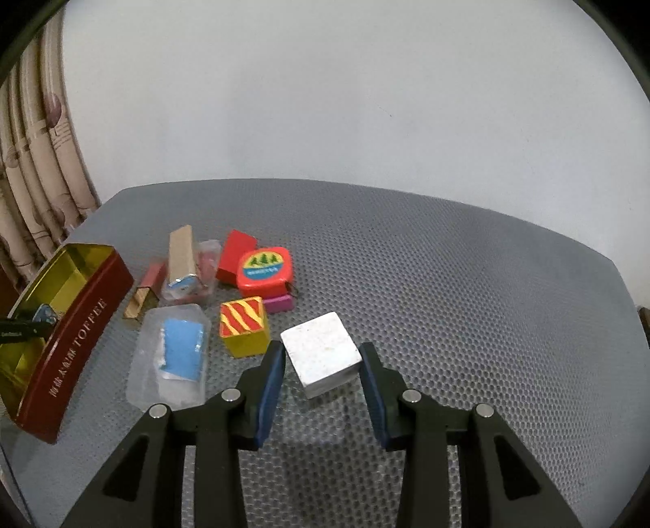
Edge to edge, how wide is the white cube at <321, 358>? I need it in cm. 3.1 centimetres
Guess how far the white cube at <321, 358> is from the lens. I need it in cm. 11.4 centimetres
